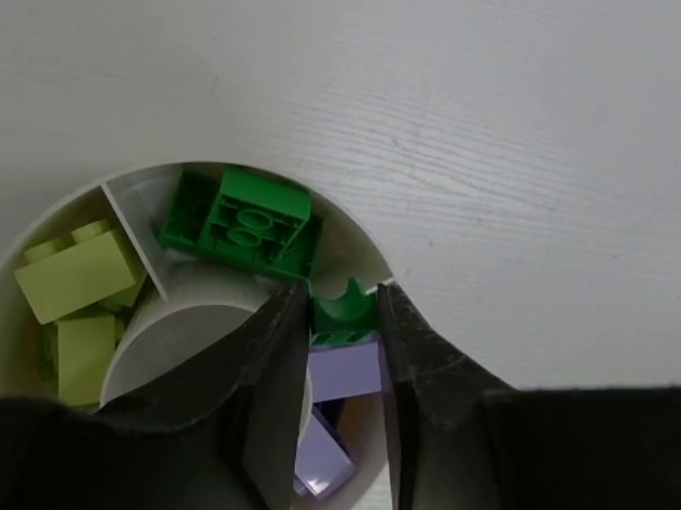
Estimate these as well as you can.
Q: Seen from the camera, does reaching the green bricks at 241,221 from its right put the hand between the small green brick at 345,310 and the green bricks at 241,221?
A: yes
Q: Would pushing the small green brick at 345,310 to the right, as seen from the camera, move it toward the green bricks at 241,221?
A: no
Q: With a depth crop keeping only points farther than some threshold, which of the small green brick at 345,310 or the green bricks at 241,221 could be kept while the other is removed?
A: the green bricks
